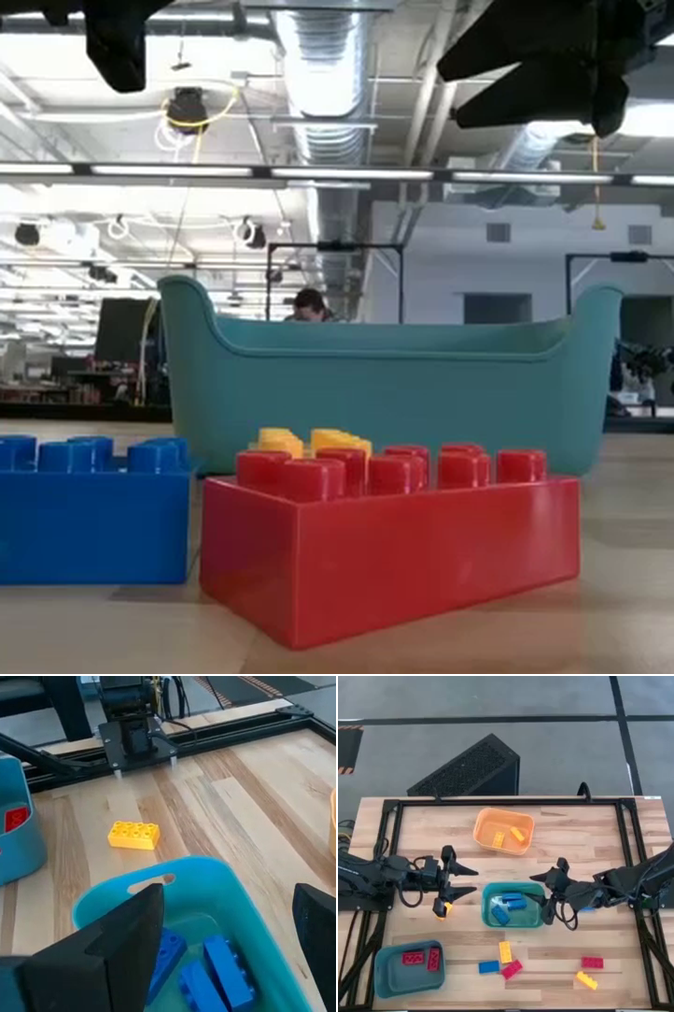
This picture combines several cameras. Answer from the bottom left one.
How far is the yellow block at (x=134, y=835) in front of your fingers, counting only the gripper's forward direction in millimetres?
approx. 290mm
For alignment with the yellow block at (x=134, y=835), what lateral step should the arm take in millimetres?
left: 102mm
